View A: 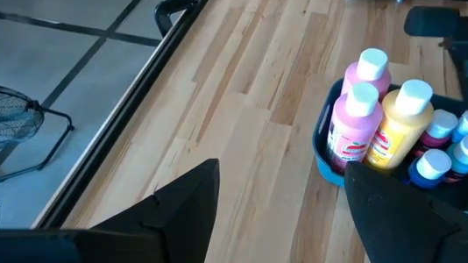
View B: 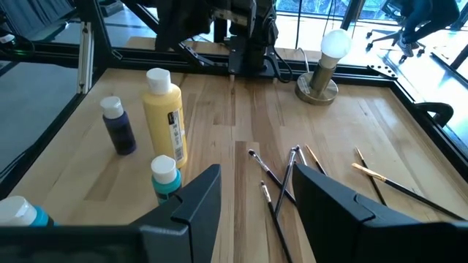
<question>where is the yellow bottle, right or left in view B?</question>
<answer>Left.</answer>
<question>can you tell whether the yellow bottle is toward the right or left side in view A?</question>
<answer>Right.</answer>
